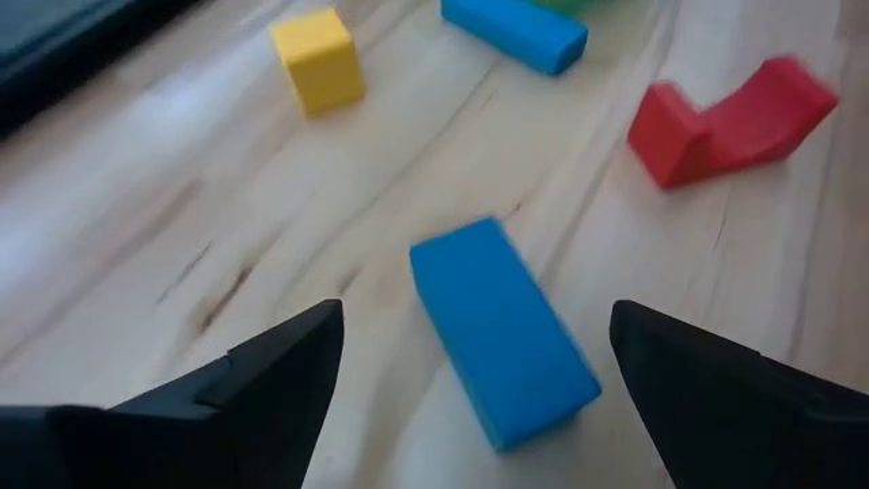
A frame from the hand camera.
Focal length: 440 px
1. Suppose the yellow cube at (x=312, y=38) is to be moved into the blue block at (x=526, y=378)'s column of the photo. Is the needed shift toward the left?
no
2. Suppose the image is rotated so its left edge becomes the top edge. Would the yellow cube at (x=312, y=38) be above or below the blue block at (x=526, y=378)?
above
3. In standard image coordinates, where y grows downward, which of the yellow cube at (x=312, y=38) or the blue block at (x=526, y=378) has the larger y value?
the blue block
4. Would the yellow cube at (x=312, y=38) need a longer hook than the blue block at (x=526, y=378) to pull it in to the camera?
yes
